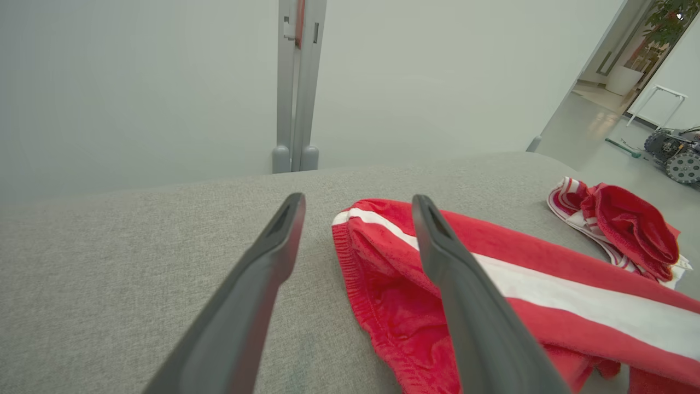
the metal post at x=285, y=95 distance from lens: 22.0 inches
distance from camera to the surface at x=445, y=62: 25.8 inches
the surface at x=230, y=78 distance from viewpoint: 19.6 inches
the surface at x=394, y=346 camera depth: 7.0 inches
